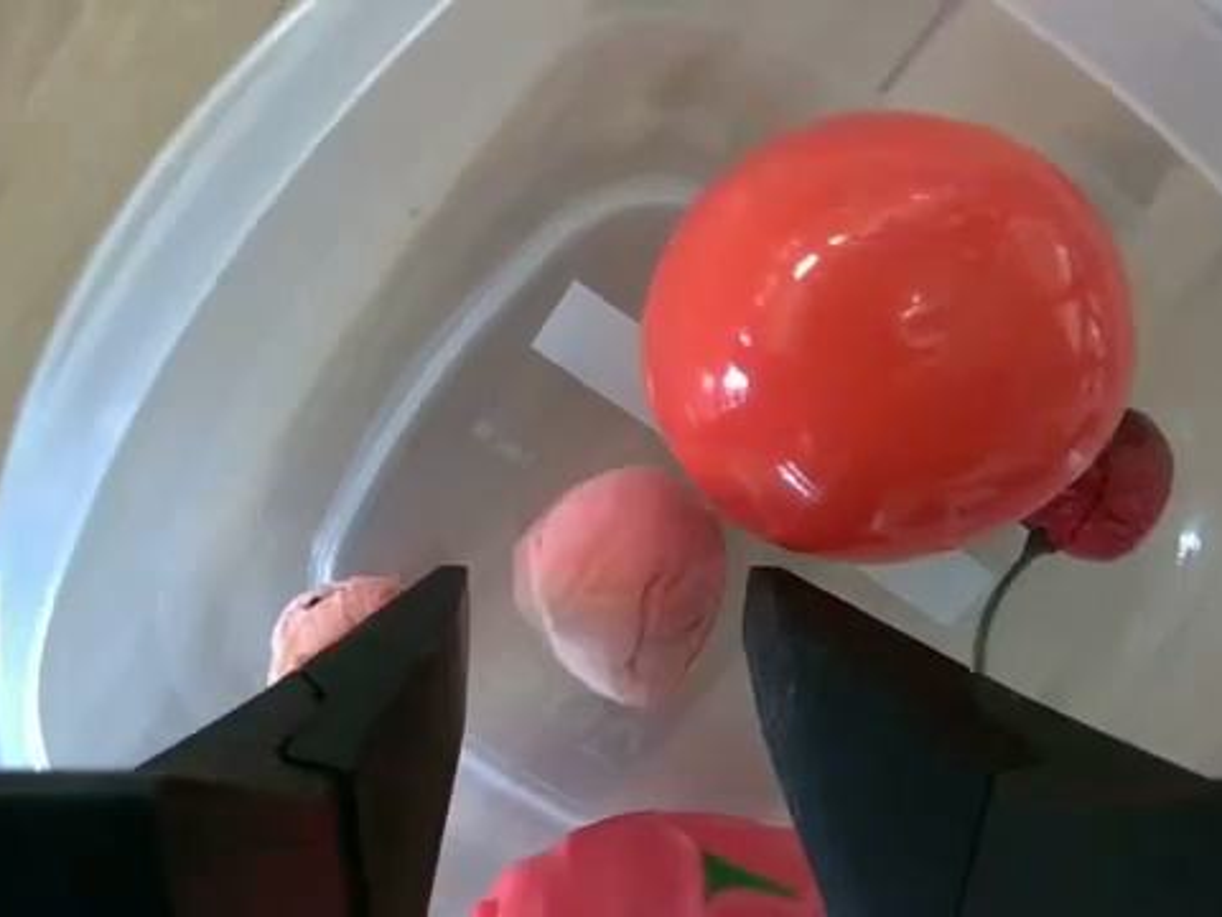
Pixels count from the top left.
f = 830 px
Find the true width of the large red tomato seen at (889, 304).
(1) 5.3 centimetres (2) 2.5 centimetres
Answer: 1
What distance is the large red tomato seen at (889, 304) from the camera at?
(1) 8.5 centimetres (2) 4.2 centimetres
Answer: 1
